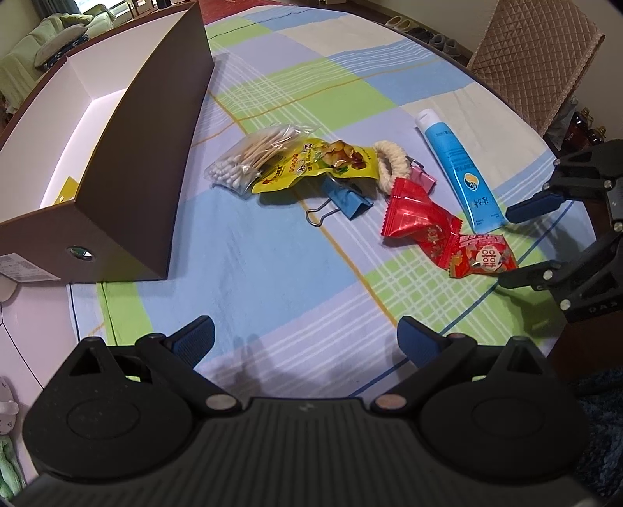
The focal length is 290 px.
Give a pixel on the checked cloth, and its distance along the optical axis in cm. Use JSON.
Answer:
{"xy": [273, 265], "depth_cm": 22.8}

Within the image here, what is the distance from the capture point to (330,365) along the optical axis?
19.4cm

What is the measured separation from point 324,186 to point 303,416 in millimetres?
214

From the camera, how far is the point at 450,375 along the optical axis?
0.067 metres

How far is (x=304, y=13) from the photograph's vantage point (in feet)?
1.474

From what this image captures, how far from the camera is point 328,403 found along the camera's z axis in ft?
0.201

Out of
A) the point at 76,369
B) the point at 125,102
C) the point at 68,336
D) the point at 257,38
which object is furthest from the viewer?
the point at 257,38

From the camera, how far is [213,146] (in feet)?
0.939

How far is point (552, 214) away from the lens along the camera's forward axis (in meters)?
0.234

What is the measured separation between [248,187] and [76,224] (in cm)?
14.8

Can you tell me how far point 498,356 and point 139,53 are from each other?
51.5cm

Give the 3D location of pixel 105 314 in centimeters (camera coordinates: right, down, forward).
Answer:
(-18.1, 6.1, 21.2)

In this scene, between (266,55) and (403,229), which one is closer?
(403,229)

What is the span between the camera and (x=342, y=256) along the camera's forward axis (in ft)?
0.749

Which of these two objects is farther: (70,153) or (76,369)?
(70,153)

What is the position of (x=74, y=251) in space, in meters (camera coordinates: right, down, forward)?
(-0.172, 0.004, 0.165)

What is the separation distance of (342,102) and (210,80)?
19.6 cm

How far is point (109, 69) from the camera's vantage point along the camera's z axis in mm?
321
